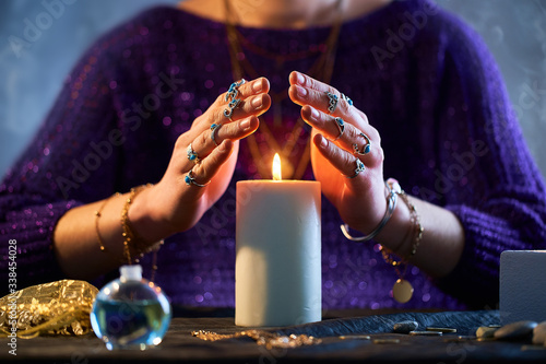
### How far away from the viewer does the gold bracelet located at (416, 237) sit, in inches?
40 inches

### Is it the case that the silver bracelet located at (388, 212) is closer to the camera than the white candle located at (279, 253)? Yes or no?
no

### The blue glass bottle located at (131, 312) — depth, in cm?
70 centimeters

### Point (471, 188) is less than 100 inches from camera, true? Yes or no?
yes

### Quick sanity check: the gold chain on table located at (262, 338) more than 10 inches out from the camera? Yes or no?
yes

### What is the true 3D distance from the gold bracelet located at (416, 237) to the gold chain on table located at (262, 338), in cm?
32 centimeters

